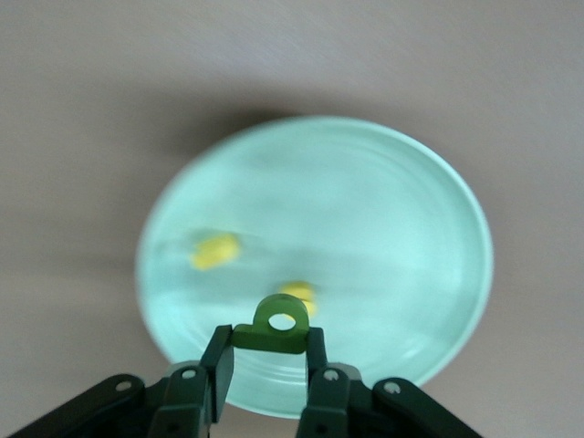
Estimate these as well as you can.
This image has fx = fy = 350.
In three-dimensional space, how far apart are the green plate at x=364, y=210 and pixel x=230, y=135?
87 millimetres.
I'm checking: pixel x=68, y=60 further than 290 millimetres from the camera?
No.
Distance of pixel x=272, y=263 from the lens?
217 millimetres.
Need depth of pixel x=390, y=164 from the camera.
190 millimetres.
